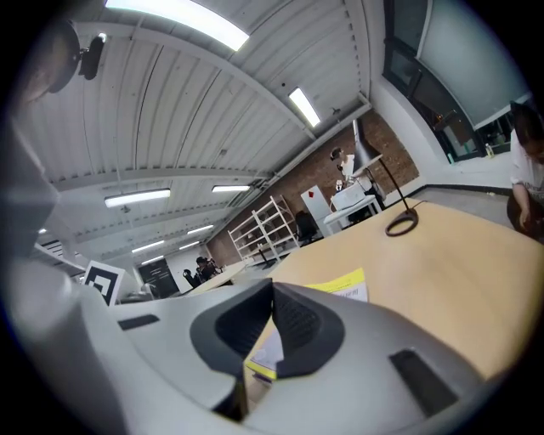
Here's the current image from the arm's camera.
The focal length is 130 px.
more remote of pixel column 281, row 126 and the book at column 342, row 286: pixel column 281, row 126
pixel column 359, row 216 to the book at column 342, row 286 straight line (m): 2.83
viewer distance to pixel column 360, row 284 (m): 0.21
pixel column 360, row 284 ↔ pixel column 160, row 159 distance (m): 2.67
